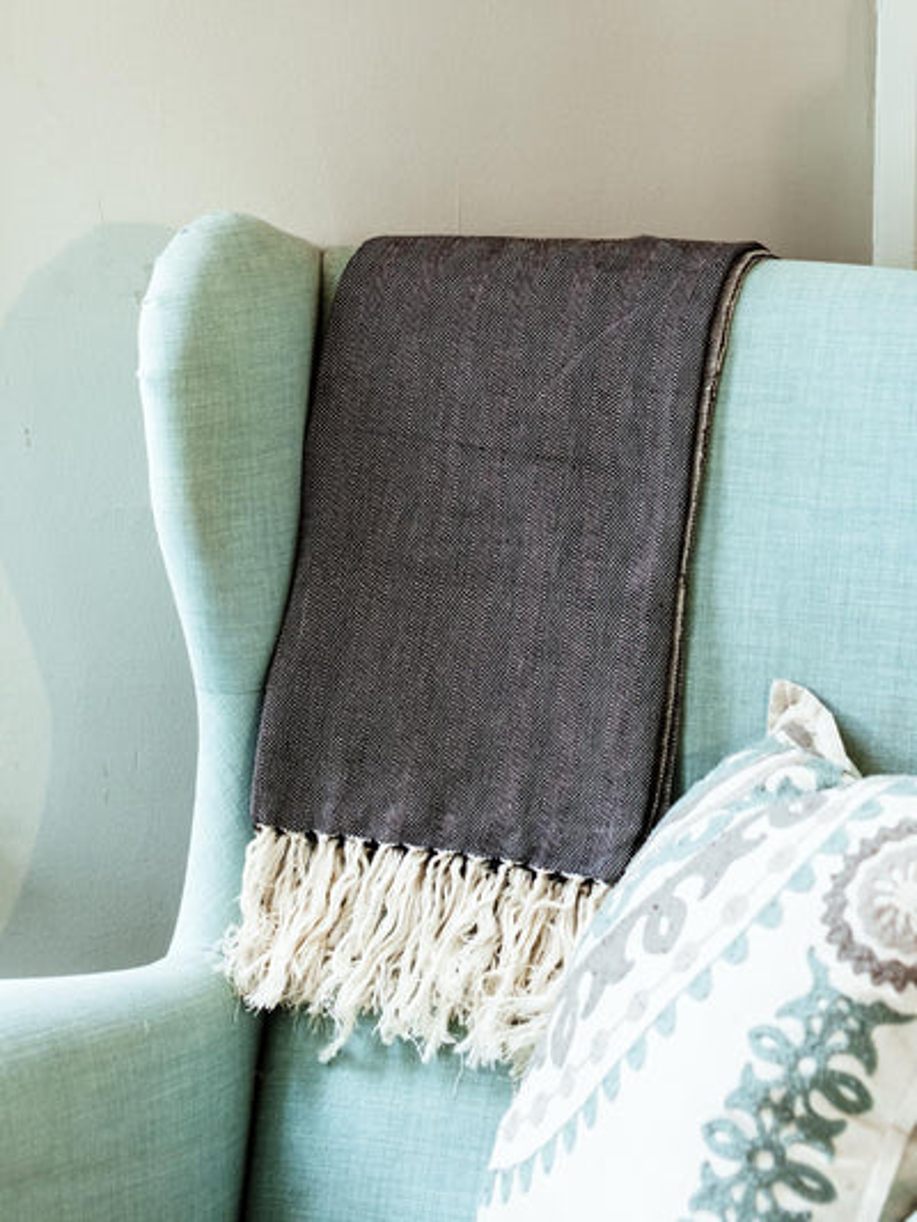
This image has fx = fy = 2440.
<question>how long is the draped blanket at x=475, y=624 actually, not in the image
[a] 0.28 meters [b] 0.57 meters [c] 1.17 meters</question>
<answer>b</answer>
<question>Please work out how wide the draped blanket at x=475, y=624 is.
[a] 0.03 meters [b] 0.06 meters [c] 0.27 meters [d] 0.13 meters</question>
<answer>c</answer>
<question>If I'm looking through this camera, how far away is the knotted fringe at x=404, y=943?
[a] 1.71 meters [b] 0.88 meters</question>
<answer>a</answer>
